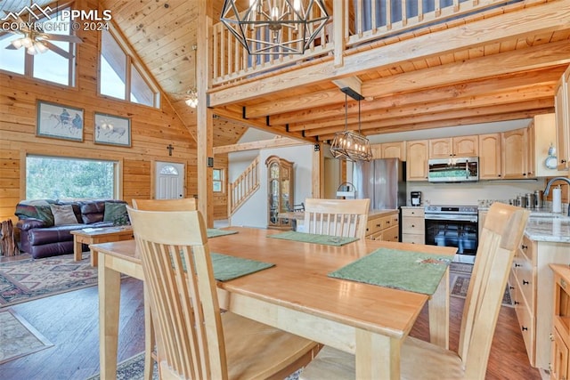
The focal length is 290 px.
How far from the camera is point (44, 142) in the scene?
5.86m

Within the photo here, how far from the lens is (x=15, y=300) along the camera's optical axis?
9.11 feet

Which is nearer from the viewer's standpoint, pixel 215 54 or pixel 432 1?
pixel 432 1

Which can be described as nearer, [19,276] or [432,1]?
[432,1]

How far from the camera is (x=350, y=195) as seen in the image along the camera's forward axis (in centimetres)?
365

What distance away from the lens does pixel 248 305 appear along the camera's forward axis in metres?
0.92

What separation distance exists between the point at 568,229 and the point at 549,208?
7.27 ft

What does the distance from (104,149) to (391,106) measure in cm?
635

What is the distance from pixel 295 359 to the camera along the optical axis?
110cm

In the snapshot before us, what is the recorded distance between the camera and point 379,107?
12.2 ft

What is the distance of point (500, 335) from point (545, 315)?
61 cm

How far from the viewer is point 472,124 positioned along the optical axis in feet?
16.1

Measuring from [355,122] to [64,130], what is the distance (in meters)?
6.01

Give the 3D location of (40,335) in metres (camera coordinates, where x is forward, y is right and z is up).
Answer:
(2.12, -1.80, -1.07)

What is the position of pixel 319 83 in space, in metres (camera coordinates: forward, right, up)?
(2.71, 0.32, 1.00)

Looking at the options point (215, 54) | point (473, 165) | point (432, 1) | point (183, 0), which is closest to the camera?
point (432, 1)

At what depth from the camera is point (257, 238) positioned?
1.84 m

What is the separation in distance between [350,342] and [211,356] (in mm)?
418

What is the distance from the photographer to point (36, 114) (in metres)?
5.78

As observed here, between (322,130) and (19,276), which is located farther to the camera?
(322,130)

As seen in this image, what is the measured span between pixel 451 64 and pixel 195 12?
506 cm

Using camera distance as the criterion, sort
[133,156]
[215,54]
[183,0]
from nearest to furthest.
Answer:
[215,54]
[183,0]
[133,156]

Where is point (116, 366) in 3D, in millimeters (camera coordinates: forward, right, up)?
(1547, -902, -943)
